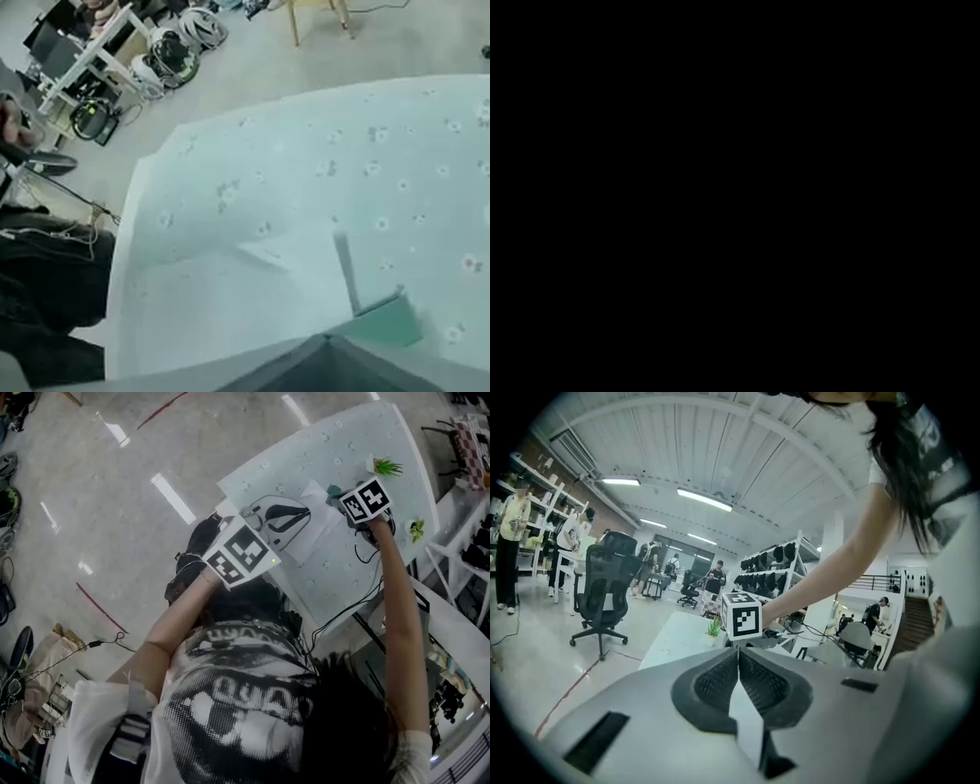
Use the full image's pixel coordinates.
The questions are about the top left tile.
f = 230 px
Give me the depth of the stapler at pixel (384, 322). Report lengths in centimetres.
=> The stapler at pixel (384, 322) sits about 8.3 centimetres away.
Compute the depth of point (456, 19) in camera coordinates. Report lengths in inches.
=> Roughly 36.1 inches.
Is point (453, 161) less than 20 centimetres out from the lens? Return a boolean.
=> True
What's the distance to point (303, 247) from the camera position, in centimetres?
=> About 15.1 centimetres from the camera.
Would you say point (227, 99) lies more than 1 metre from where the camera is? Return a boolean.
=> True
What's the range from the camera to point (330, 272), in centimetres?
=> That's 13.4 centimetres.
